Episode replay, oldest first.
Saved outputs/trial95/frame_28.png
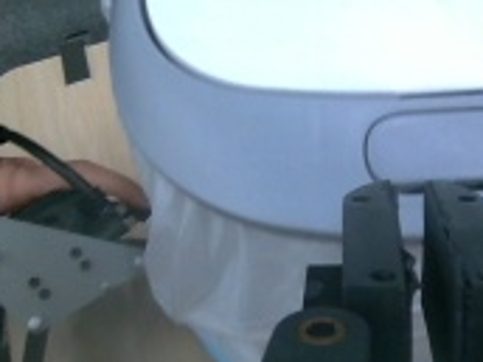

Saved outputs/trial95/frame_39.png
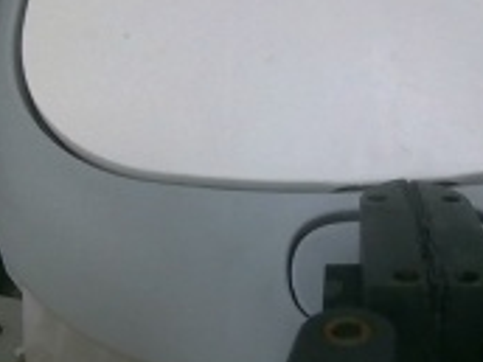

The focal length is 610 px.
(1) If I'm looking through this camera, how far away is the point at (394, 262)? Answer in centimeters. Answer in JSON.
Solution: {"estimate_cm": 7.8}
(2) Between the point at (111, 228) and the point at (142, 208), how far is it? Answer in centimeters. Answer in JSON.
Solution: {"estimate_cm": 0.7}
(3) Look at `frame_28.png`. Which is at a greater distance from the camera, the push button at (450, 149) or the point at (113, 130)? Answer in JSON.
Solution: {"estimate": "point at (113, 130)"}
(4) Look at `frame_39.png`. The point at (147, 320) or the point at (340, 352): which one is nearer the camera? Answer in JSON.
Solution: {"estimate": "point at (340, 352)"}
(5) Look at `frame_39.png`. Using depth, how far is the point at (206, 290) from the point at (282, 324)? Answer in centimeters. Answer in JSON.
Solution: {"estimate_cm": 1.7}
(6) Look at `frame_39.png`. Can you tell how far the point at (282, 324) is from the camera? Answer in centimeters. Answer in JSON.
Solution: {"estimate_cm": 10.6}
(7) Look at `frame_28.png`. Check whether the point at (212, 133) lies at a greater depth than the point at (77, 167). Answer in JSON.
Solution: {"estimate": false}
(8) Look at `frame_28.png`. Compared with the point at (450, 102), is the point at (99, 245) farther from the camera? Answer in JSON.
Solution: {"estimate": true}
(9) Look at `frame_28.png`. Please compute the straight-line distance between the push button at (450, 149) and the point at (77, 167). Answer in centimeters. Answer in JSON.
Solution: {"estimate_cm": 25.5}
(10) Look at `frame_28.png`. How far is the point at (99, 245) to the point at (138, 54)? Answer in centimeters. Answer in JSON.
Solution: {"estimate_cm": 14.5}
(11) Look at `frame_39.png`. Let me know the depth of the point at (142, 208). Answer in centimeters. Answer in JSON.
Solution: {"estimate_cm": 12.4}
